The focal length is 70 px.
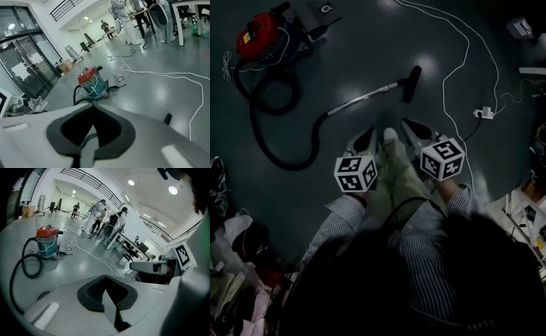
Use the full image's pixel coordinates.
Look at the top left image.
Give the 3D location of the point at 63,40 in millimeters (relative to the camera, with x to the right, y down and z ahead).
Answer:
(-2540, -2629, 3539)

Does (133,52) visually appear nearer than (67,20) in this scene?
Yes

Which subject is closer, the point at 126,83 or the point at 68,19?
the point at 126,83

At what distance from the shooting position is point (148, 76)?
0.959m

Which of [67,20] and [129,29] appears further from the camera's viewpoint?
[67,20]

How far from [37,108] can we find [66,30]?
212.87 inches

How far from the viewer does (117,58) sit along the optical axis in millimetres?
1776

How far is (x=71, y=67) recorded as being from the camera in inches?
133.02

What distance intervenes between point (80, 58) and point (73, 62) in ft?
1.747

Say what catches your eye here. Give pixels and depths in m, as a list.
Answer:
- vacuum cleaner (92, 81): 0.897 m

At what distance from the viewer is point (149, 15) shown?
1.418 m

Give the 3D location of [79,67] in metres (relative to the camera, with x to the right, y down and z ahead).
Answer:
(-1.024, -0.663, 2.800)

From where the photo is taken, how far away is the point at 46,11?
217.8cm

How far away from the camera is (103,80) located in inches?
42.47

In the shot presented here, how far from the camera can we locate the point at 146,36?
1.809m

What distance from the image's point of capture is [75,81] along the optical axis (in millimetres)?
1978

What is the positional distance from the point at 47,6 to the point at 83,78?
230.54 inches

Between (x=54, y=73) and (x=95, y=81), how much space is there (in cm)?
290.5
